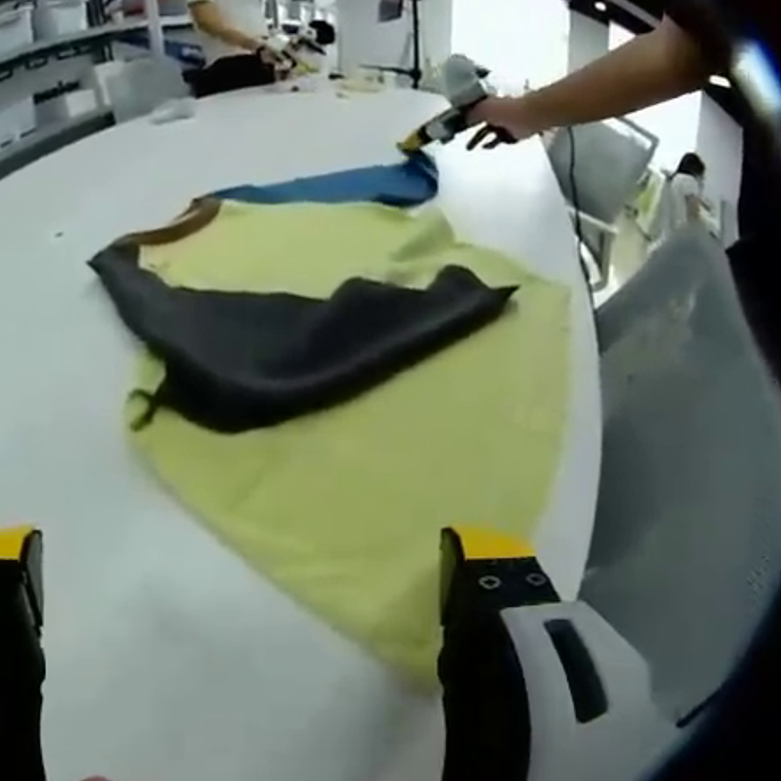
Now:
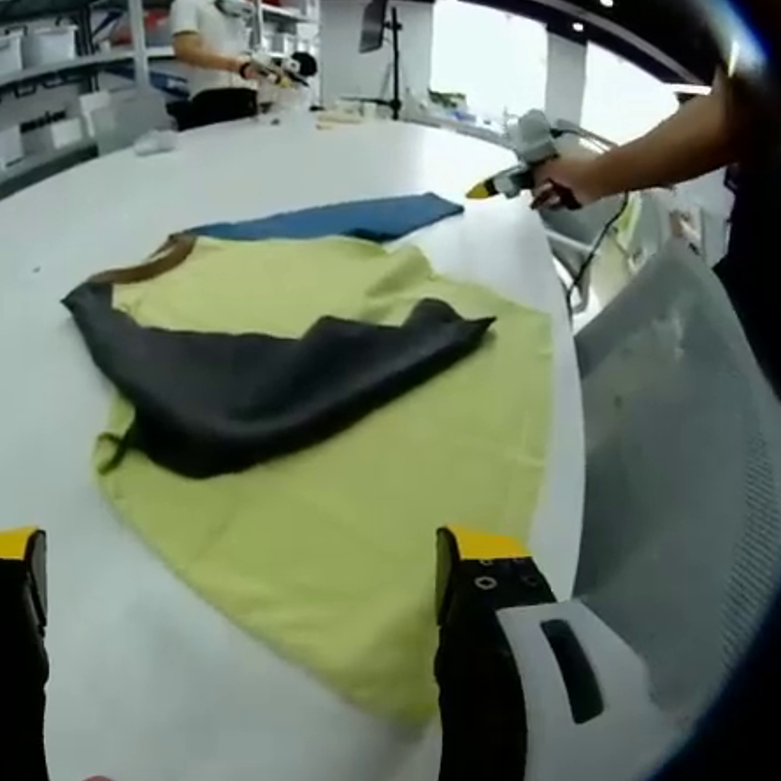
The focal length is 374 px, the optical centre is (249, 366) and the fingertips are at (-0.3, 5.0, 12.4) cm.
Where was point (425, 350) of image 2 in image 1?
[450, 314]
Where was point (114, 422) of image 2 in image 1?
[146, 379]
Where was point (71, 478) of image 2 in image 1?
[101, 435]
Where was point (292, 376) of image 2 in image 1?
[320, 335]
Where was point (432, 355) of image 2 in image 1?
[457, 320]
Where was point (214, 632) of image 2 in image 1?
[242, 586]
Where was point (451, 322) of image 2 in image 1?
[475, 288]
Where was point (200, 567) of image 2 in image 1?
[232, 521]
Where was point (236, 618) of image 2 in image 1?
[265, 571]
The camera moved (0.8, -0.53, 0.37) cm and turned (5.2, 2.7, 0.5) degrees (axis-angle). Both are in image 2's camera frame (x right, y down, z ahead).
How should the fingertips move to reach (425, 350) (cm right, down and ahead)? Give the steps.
In image 1: (450, 314)
Lens distortion: too large to triangulate
Depth by eye ≈ 24.8 cm
Right of the camera ≈ 12.7 cm
Down from the camera ≈ -1.2 cm
Offset = (right, down, depth) - fingertips = (12.7, -1.2, 24.8) - (-0.3, 5.0, 12.4) = (13.0, -6.2, 12.4) cm
Between the fingers? no
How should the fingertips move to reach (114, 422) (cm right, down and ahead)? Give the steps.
In image 1: (146, 379)
Lens distortion: too large to triangulate
Depth by eye ≈ 22.3 cm
Right of the camera ≈ -8.4 cm
Down from the camera ≈ 3.5 cm
Offset = (right, down, depth) - fingertips = (-8.4, 3.5, 22.3) - (-0.3, 5.0, 12.4) = (-8.1, -1.5, 9.9) cm
Between the fingers? no
